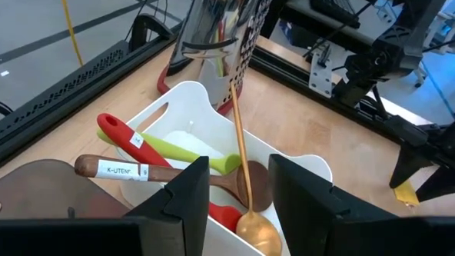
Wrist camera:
Q: Hey, quick one: is the gold spoon located at x=255, y=228 or the red spoon located at x=127, y=139 farther from the gripper's fingertips?
A: gold spoon
Q: The green spoon located at x=226, y=164 or the wooden spoon located at x=124, y=170: which is farther from the fingertips of the gripper?
A: green spoon
